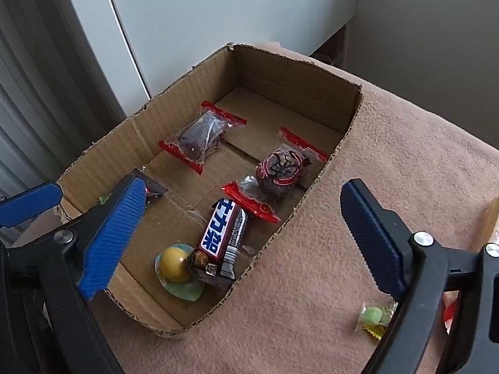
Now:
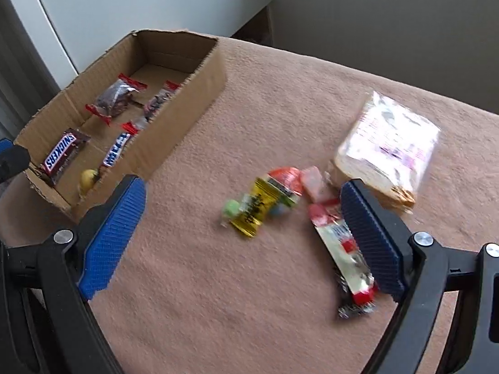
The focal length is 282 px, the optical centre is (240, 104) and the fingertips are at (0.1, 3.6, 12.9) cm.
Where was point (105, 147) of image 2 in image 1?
[190, 208]
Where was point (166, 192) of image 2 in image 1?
[286, 289]
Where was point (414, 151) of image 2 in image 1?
out of view
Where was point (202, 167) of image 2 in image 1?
[330, 256]
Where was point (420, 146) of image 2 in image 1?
out of view
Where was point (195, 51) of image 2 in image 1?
[322, 91]
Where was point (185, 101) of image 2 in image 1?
[327, 175]
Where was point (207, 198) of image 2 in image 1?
[337, 298]
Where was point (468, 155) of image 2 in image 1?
out of view
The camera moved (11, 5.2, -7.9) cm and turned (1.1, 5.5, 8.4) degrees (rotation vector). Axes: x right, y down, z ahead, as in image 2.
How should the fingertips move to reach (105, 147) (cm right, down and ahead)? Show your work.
Same point in image 1: (190, 208)
Lens distortion: large, but it has little effect on this depth
Without the rotation = (190, 208) rotated by (-1.1, -5.5, -8.4) degrees = (178, 225)
Parallax in y = 225 - 147 = 78 px
Pixels from centre = 225 - 104 = 121 px
Depth = (focal length * move down - pixels from centre * move ahead) / parallax = (282 * 5.2 - 121 * (-7.9)) / 78 = (1466.4 - (-955.9)) / 78 = 2422.3 / 78 = 31.1 cm
Right of the camera ≈ -16.3 cm
Down from the camera ≈ 5.3 cm
From the fingertips = (right, down, depth) - fingertips = (-16.3, 5.3, 31.1) - (0.1, 3.6, 12.9) = (-16.4, 1.7, 18.2) cm
Between the fingers? no
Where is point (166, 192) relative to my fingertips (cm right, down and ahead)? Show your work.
Same point in image 1: (286, 289)
Lens distortion: too large to triangulate
Depth ≈ 25.8 cm
Right of the camera ≈ -7.2 cm
Down from the camera ≈ 8.6 cm
From the fingertips = (right, down, depth) - fingertips = (-7.2, 8.6, 25.8) - (0.1, 3.6, 12.9) = (-7.3, 5.0, 12.9) cm
Between the fingers? no
